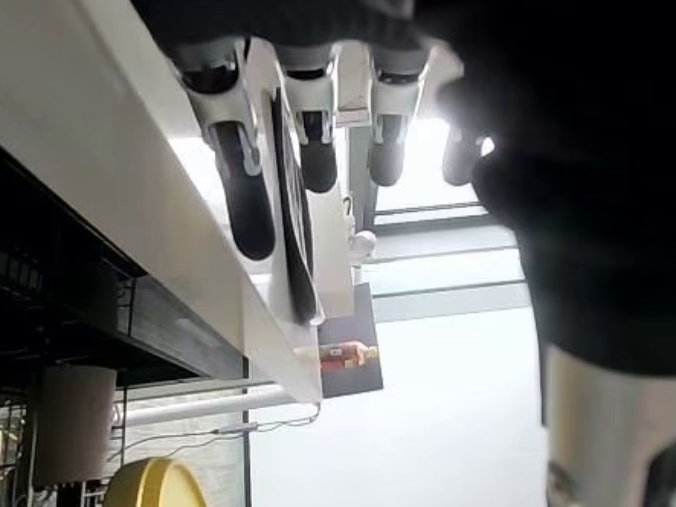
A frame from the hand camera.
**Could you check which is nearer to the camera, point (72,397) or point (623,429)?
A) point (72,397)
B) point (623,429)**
B) point (623,429)

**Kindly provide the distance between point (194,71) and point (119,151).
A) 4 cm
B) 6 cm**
A) 4 cm

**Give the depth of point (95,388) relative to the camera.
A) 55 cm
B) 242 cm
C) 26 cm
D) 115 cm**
A) 55 cm

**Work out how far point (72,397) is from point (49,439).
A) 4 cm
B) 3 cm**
A) 4 cm

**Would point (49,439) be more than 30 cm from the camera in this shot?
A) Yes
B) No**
A) Yes

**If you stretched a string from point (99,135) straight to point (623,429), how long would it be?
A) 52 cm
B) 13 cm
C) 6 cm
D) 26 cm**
B) 13 cm

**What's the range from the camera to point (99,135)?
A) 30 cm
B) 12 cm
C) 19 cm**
B) 12 cm

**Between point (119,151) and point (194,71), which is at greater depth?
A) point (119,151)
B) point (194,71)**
A) point (119,151)

